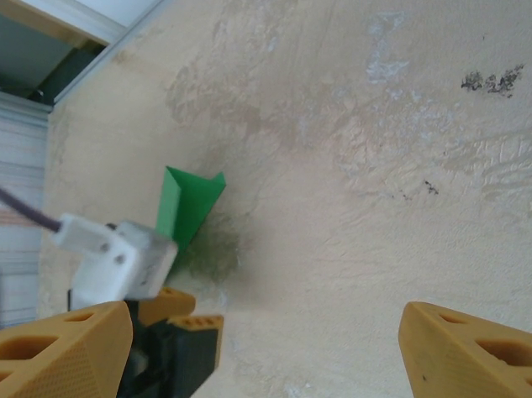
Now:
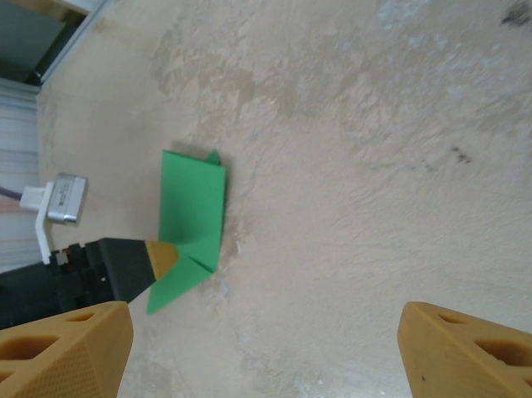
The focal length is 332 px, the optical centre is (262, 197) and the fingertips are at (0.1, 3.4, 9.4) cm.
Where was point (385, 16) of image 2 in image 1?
[373, 72]
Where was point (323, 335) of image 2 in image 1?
[312, 341]
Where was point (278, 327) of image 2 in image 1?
[271, 335]
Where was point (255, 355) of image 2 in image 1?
[248, 362]
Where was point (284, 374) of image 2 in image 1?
[275, 378]
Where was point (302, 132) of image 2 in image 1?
[301, 162]
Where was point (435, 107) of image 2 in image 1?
[411, 148]
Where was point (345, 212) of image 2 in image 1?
[335, 231]
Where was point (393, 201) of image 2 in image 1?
[376, 223]
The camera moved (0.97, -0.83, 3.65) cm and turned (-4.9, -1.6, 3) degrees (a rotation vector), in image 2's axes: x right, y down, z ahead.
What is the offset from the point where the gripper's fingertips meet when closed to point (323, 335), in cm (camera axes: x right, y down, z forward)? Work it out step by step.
Match in image 1: (312, 341)
Lens distortion: small
Without the rotation = (312, 341) rotated by (4.9, 1.6, -3) degrees = (326, 306)
Parallax in y = 306 − 335 = -29 px
Pixels from centre = 306 − 197 = 109 px
Depth = (focal length × move down − pixels from centre × move ahead) / parallax = (332 × (-0.83) − 109 × 3.65) / (-29) = (-275.56 − 397.85) / (-29) = -673.41 / (-29) = 23.2 cm
Right of the camera = (x − centre x) × depth / focal length = (323 − 262) × 23.2 / 332 = 4.3 cm
Down from the camera = (y − centre y) × depth / focal length = (335 − 197) × 23.2 / 332 = 9.6 cm
From the fingertips = (right, down, depth) − fingertips = (4.3, 9.6, 23.2) − (0.1, 3.4, 9.4) = (4.2, 6.2, 13.8) cm
Is that point where the fingertips would close? no
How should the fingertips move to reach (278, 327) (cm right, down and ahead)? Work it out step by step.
Match in image 1: (271, 335)
Lens distortion: small
Without the rotation = (271, 335) rotated by (4.9, 1.6, -3) degrees = (286, 302)
Parallax in y = 302 − 327 = -25 px
Pixels from centre = 302 − 197 = 105 px
Depth = (focal length × move down − pixels from centre × move ahead) / parallax = (332 × (-0.83) − 105 × 3.65) / (-25) = (-275.56 − 383.25) / (-25) = -658.81 / (-25) = 26.4 cm
Right of the camera = (x − centre x) × depth / focal length = (278 − 262) × 26.4 / 332 = 1.3 cm
Down from the camera = (y − centre y) × depth / focal length = (327 − 197) × 26.4 / 332 = 10.3 cm
From the fingertips = (right, down, depth) − fingertips = (1.3, 10.3, 26.4) − (0.1, 3.4, 9.4) = (1.2, 6.9, 17.0) cm
Is that point where the fingertips would close? no
